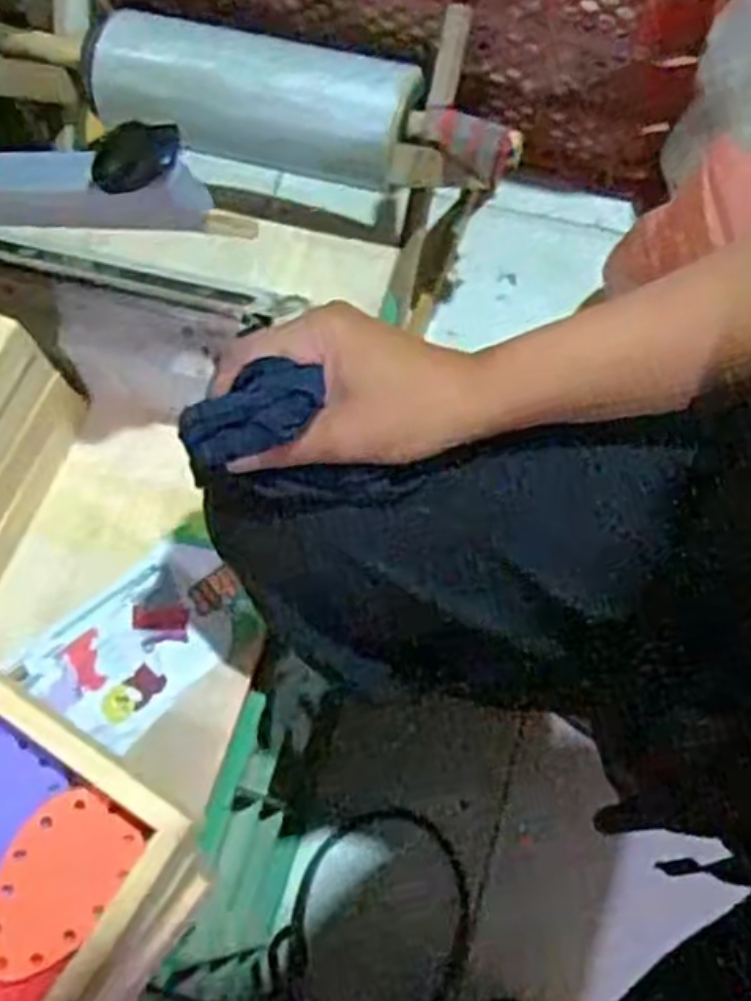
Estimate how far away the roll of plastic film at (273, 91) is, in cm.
88.8
